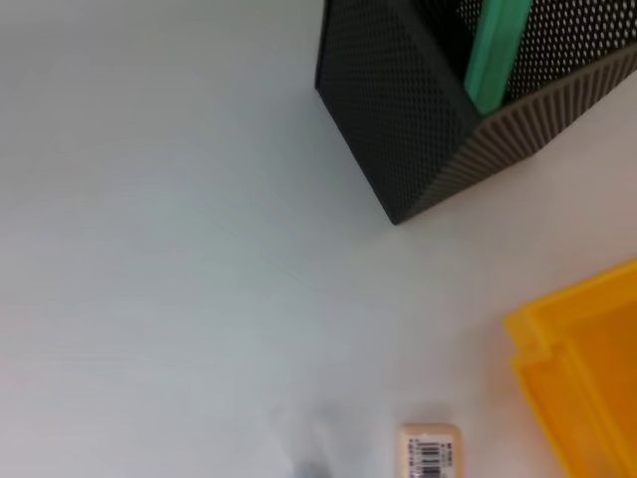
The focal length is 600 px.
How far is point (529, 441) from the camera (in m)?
0.234
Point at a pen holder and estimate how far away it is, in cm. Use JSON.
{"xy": [398, 111], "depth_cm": 18.7}
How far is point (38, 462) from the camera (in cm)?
21.7
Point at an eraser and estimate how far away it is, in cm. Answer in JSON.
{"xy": [429, 450], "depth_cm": 22.8}
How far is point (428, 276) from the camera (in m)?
0.245
